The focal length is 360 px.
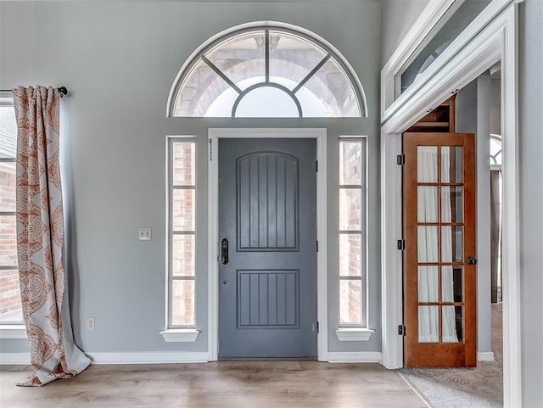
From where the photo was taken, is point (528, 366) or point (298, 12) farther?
point (298, 12)

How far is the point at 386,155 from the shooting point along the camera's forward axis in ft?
9.71

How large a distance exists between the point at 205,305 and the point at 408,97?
226 cm

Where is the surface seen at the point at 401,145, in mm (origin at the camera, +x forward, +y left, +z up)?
(2971, -1085, 488)

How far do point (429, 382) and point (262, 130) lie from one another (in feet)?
7.73

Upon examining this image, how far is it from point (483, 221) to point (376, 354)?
1453 millimetres

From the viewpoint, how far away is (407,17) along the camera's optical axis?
250 centimetres

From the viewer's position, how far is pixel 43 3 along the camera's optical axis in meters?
3.03

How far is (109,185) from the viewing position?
3.03 meters

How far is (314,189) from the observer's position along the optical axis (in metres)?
3.08

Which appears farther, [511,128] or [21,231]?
[21,231]

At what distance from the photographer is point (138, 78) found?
3045 millimetres

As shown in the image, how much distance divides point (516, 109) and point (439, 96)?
81 centimetres

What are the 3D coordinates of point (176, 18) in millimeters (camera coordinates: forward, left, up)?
(3049, 816, 1588)

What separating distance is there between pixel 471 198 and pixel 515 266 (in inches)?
68.6

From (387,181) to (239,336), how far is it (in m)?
1.81

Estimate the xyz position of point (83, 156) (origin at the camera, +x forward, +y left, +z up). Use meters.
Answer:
(3.03, 1.60, 0.40)

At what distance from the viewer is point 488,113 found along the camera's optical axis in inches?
124

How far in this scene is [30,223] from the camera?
9.33 ft

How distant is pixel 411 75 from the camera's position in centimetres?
260
